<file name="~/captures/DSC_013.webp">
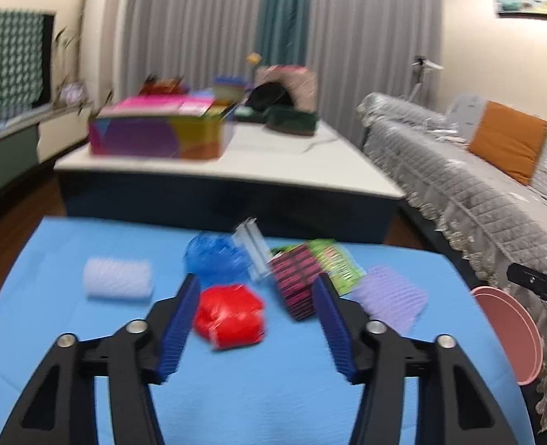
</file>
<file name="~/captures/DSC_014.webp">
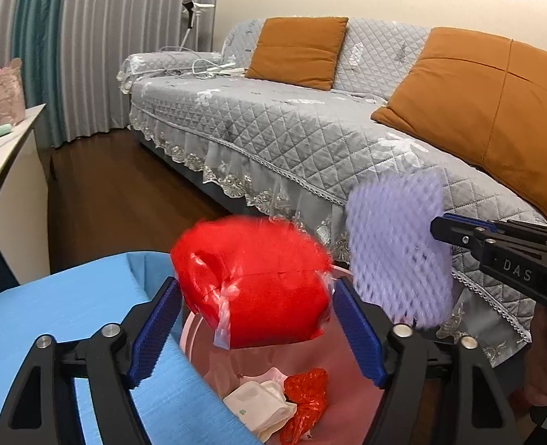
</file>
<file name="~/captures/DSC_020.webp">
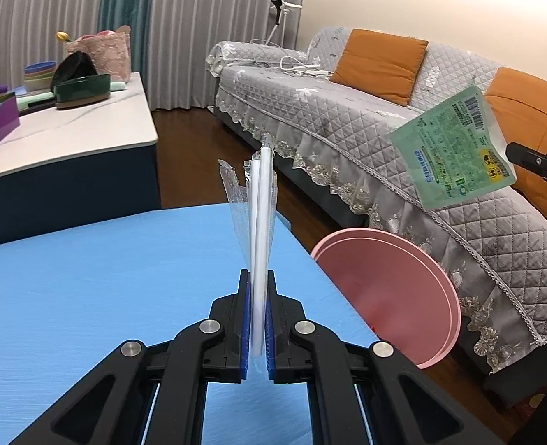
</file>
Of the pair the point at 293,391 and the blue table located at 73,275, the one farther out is the blue table located at 73,275.
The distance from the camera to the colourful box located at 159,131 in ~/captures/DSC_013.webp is 32.9 cm.
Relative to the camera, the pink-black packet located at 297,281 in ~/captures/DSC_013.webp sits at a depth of 27.3 cm.
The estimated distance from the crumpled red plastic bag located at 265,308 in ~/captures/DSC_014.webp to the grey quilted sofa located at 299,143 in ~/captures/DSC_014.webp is 43.9 cm.
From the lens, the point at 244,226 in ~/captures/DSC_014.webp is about 12.5 cm away.
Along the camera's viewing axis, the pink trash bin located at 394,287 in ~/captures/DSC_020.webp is 42.3 cm out.
